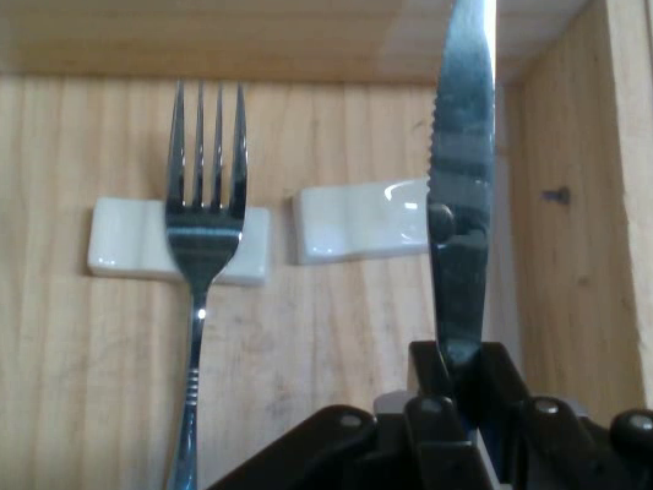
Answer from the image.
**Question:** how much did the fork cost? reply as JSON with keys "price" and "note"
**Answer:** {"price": null, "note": "can't tell the price from the photo"}

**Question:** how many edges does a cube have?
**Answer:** 12 edges

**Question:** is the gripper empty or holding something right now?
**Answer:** holding something

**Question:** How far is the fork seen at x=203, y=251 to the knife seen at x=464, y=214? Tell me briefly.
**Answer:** Best guess: 6.1 inches.

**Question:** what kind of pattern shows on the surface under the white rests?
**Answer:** It has a light wood grain with streaks running mostly up and down the image.

